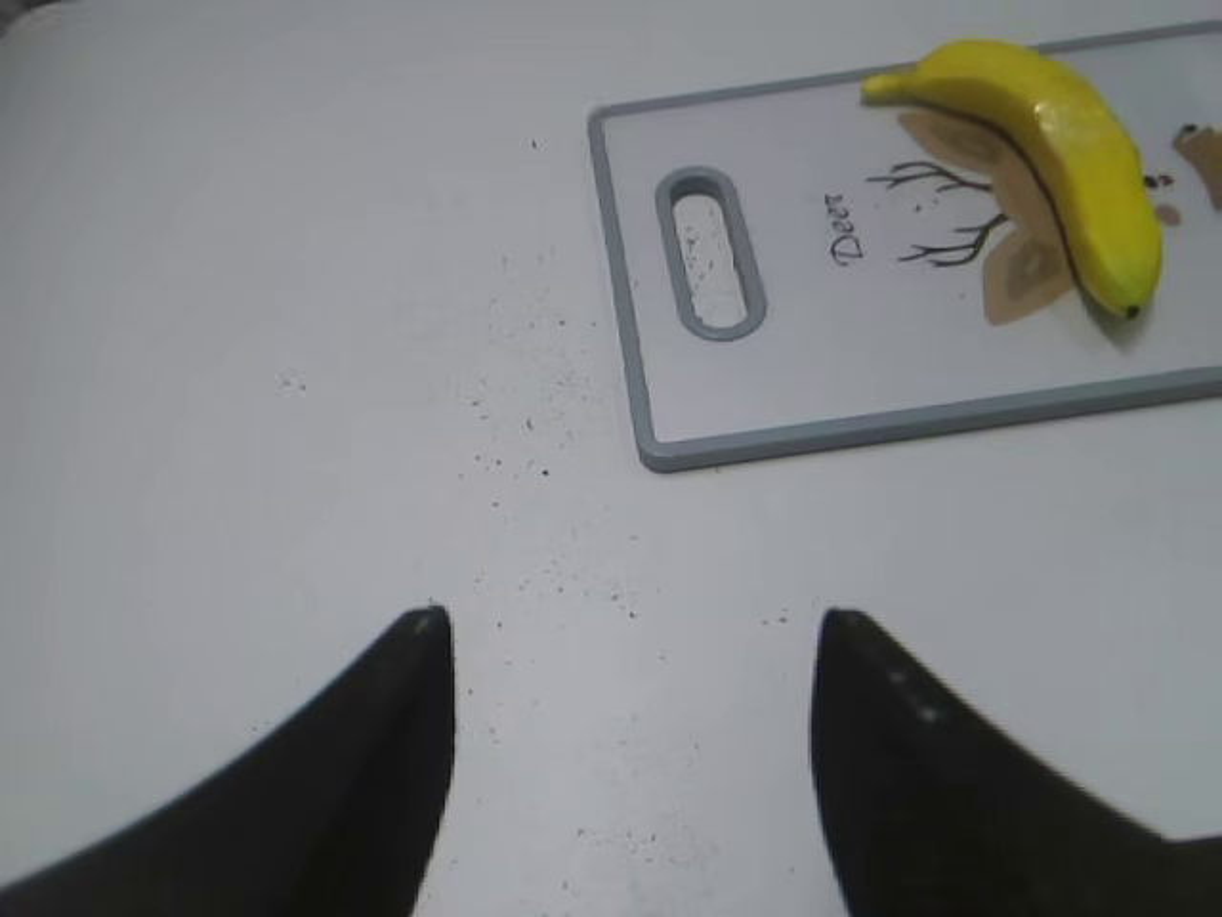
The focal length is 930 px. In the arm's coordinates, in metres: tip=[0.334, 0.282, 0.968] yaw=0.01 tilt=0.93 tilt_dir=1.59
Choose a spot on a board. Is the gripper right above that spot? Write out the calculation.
Board: pixel (802, 411)
Where the gripper would land: (633, 897)
Offset right in the image ≈ 0.071 m
Offset up in the image ≈ 0.179 m
Image right, in the arm's axes = (cos(yaw), sin(yaw)) = (cos(0.01), sin(0.01)) = (1.000, 0.010)
Image up, in the arm's axes = (-sin(yaw), cos(yaw)) = (-0.010, 1.000)
Move = offset right × image right + offset up × image up = 0.071 × (1.000, 0.010) + 0.179 × (-0.010, 1.000) = (0.069, 0.180) m
Goal = tip + move = (0.334, 0.282) + (0.069, 0.180) = (0.403, 0.462) m
Length of the move = √(0.069² + 0.180²) = 0.193 m
Lined up (within 0.02 m)? 0.193 ≥ 0.02, so no
